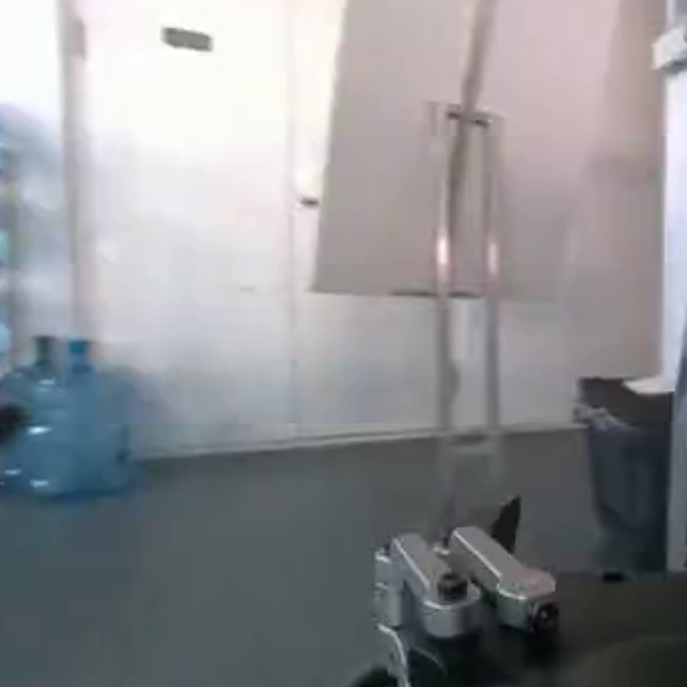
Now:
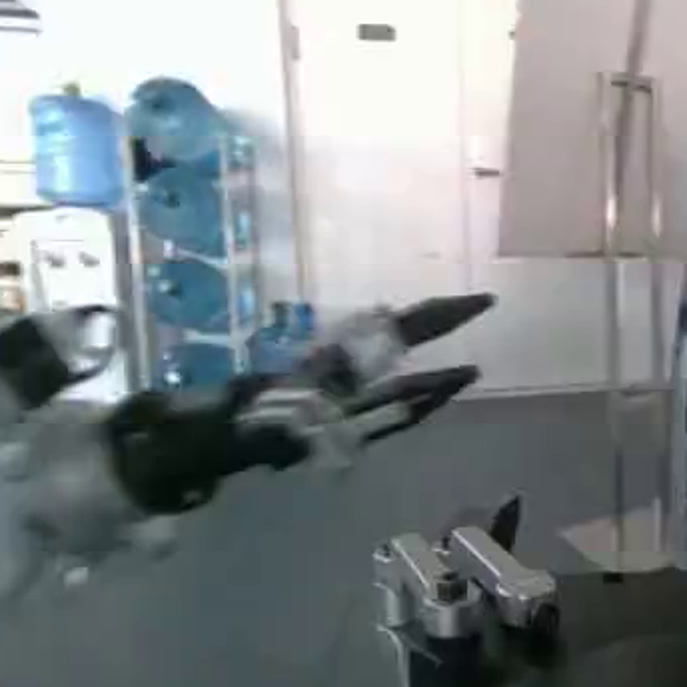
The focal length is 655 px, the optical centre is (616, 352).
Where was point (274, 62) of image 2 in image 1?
[50, 57]
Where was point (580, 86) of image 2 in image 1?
[412, 116]
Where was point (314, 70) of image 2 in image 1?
[105, 73]
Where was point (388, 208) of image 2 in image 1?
[195, 234]
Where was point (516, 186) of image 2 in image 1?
[331, 217]
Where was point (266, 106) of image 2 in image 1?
[38, 108]
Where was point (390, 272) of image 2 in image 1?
[195, 306]
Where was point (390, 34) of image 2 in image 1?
[204, 43]
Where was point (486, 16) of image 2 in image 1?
[319, 38]
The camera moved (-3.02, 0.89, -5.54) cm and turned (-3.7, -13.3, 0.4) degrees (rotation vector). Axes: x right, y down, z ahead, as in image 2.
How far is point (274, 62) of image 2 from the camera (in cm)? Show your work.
In image 1: (50, 57)
Lens distortion: too large to triangulate
Depth: about 263.2 cm
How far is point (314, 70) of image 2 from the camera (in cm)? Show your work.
In image 1: (105, 73)
Lens distortion: too large to triangulate
Depth: about 268.0 cm
